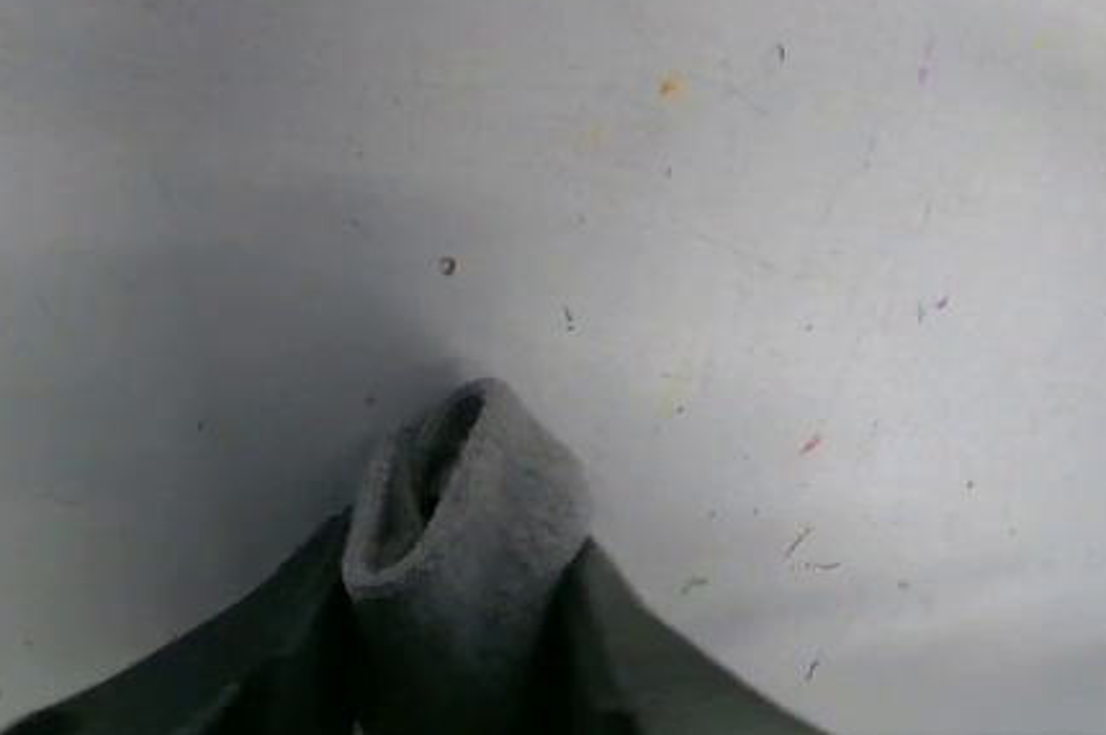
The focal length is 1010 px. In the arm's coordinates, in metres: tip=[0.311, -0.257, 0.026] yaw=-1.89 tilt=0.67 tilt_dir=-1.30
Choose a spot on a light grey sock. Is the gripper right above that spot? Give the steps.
Light grey sock: pixel (474, 507)
Where the gripper would land: (408, 490)
Error right in the picture ≈ -0.007 m (measured parallel to the ground, though from here the point appears right of the landing spot)
Error up in the picture ≈ 0.019 m
Picture right, in the arm's axes = (cos(yaw), sin(yaw)) = (cos(-1.89), sin(-1.89)) = (-0.314, -0.949)
Picture up, in the arm's axes = (-sin(yaw), cos(yaw)) = (0.949, -0.314)
Move = error right * picture right + error up * picture up = -0.007 * (-0.314, -0.949) + 0.019 * (0.949, -0.314) = (0.020, 0.001) m
Goal = tip + move = (0.311, -0.257) + (0.020, 0.001) = (0.331, -0.256) m
Length of the move = sqrt(0.020^2 + 0.001^2) = 0.02002 m
Lined up (within 0.02 m)? 0.02002 >= 0.02, so no
